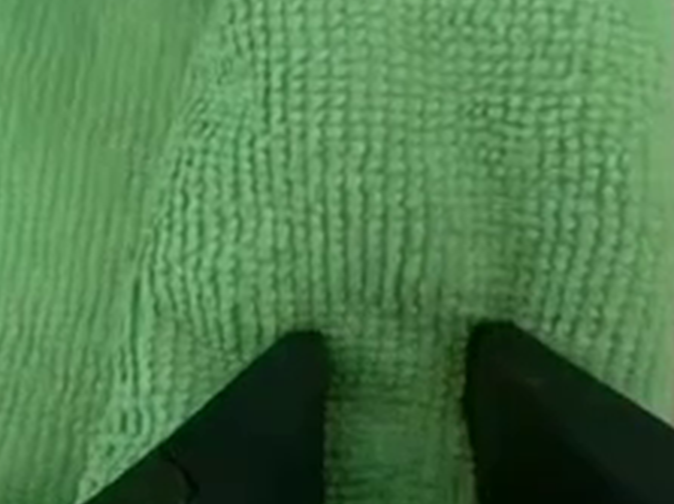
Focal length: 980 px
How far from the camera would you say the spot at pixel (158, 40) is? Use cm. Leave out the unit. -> 13.1
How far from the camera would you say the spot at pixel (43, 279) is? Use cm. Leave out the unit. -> 12.5
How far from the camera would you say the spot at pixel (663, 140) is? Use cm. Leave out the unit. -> 10.7
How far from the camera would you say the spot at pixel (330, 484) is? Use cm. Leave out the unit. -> 10.3
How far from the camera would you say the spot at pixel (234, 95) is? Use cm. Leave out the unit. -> 11.3
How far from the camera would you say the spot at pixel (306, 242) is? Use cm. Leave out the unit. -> 10.8
